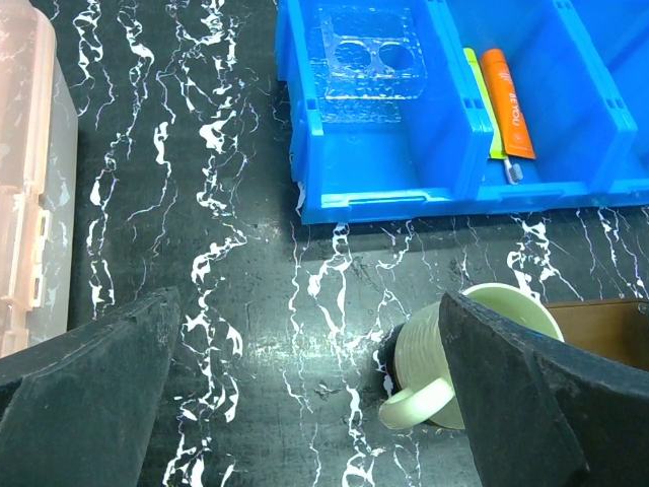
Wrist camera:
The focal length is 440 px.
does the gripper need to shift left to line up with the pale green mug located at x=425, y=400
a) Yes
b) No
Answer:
b)
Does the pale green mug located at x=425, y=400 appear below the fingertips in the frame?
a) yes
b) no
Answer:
a)
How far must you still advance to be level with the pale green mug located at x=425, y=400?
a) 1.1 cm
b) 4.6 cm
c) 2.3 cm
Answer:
c)
